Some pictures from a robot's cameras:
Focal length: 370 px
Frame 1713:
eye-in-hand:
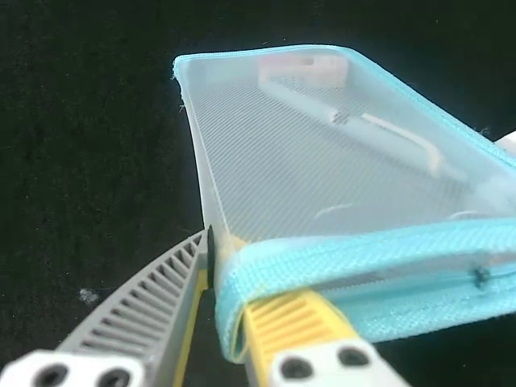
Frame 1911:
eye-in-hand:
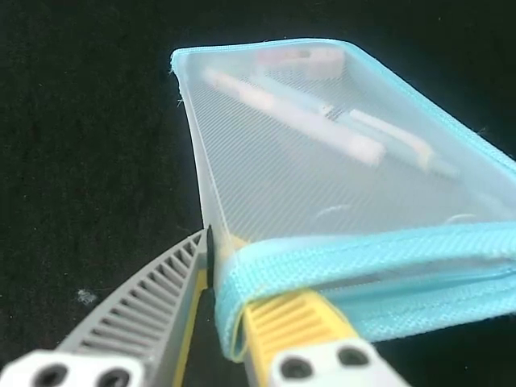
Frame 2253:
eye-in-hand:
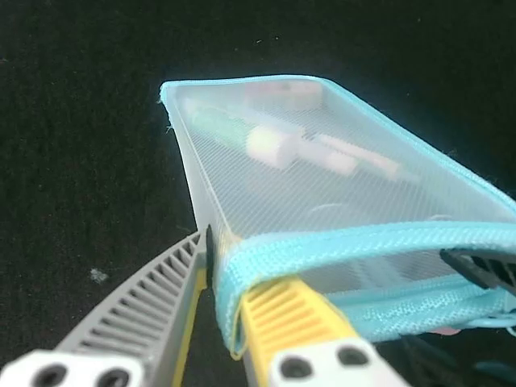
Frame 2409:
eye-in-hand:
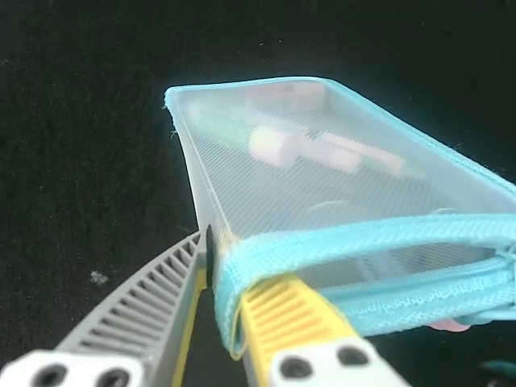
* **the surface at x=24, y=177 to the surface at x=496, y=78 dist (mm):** 398
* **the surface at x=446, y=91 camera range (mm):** 309
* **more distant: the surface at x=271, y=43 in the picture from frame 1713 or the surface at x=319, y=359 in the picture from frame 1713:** surface at x=271, y=43 in the picture from frame 1713
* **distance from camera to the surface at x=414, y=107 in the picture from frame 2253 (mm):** 306
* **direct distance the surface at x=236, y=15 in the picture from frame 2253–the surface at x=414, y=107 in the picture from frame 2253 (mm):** 175
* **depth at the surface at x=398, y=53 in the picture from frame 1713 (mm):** 291
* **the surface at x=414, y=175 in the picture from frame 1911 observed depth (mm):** 210
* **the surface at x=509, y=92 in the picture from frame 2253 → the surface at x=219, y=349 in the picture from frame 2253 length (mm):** 314
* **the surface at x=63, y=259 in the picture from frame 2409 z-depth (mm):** 275
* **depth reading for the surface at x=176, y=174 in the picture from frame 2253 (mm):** 293
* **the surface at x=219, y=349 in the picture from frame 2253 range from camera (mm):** 258
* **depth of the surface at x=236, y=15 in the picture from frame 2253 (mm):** 331
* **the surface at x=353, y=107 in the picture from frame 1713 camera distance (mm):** 255
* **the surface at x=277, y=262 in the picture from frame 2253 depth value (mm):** 98
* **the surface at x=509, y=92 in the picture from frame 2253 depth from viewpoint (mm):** 310
